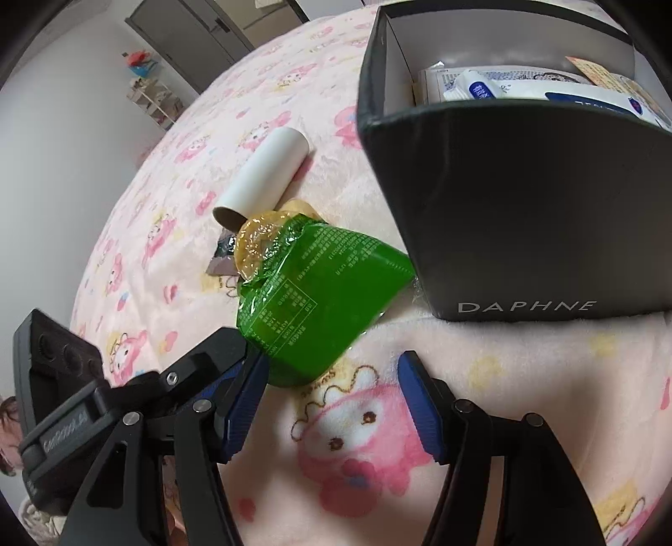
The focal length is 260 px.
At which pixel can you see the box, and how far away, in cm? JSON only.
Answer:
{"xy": [525, 202], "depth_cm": 4.0}

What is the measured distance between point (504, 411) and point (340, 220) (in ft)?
0.466

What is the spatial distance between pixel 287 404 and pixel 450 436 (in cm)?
8.7

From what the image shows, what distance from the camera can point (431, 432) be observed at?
7.2 cm

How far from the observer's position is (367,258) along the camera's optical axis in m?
0.121

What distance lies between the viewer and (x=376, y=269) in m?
0.121

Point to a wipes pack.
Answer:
(542,90)

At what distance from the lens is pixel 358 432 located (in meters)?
0.106

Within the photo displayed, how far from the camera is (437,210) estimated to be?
5.0 centimetres

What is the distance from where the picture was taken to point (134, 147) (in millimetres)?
1495

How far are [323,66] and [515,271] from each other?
1.518 ft

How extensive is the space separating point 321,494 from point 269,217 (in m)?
0.151

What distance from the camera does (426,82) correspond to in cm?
14.3

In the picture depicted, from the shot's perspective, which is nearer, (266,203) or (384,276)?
(384,276)

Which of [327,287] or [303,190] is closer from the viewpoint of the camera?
[327,287]

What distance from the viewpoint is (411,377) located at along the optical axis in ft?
0.311

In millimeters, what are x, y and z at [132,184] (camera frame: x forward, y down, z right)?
(635, -353, -678)

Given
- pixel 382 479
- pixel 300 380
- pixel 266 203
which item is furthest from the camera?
pixel 266 203

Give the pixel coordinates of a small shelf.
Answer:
[151, 88]

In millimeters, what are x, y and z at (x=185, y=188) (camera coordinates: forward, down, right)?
(312, -144, -211)
